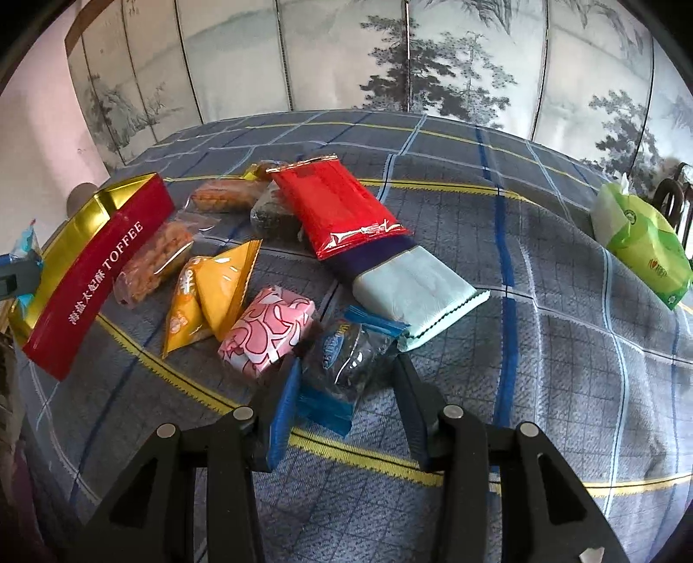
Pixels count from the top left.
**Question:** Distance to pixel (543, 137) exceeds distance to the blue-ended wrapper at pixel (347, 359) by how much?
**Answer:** About 0.556 metres further away.

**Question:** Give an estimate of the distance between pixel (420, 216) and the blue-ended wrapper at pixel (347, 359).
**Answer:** My estimate is 0.144 metres.

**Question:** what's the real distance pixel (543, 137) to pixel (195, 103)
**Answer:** 1.557 metres

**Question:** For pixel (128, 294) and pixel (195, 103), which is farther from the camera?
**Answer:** Pixel (195, 103) lies farther out.

